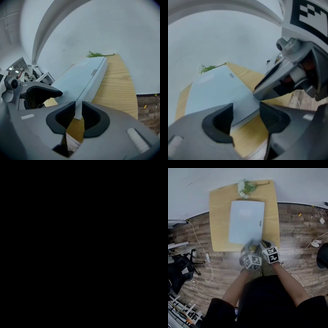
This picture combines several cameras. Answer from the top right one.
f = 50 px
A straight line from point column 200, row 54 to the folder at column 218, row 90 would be 42.7 centimetres long.
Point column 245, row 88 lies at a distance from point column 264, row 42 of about 104.6 centimetres.
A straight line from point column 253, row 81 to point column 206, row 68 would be 36.7 centimetres long.
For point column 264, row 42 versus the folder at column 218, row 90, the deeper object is point column 264, row 42.
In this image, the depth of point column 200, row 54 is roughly 31.6 centimetres.
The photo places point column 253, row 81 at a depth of 25.7 centimetres.
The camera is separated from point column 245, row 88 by 16.4 centimetres.
